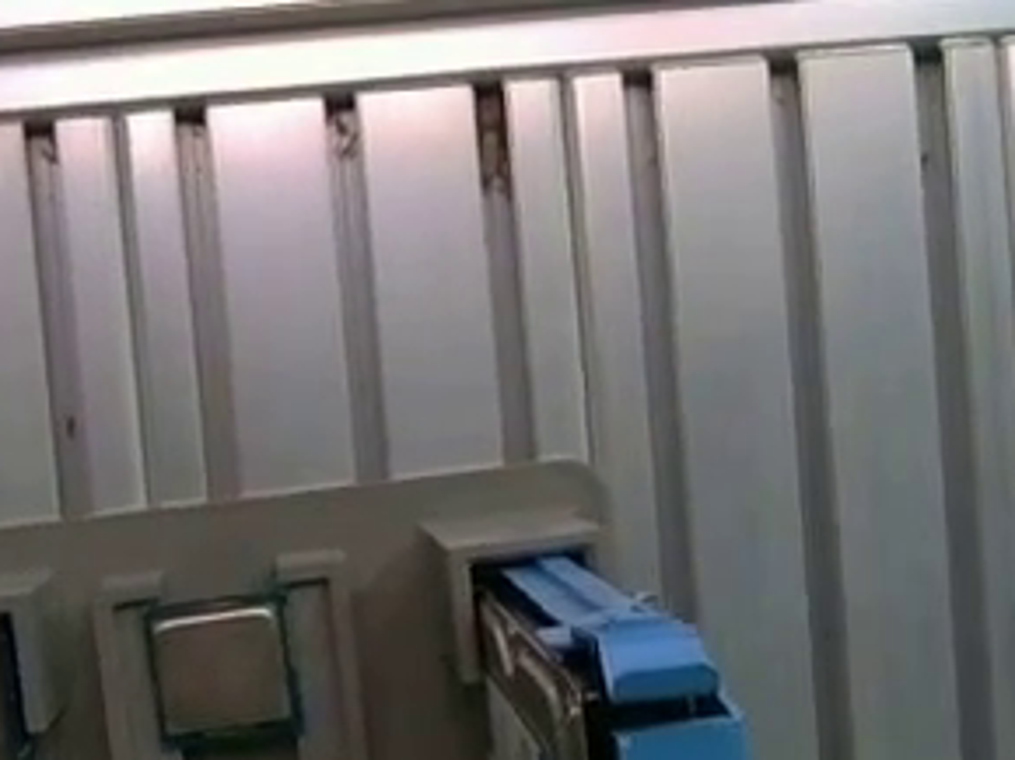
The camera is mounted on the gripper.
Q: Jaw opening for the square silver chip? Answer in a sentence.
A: Width-wise, the square silver chip comes in at 3.3 centimeters.
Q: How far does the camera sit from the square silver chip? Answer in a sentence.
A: The square silver chip lies at roughly 35.3 centimeters from the camera.
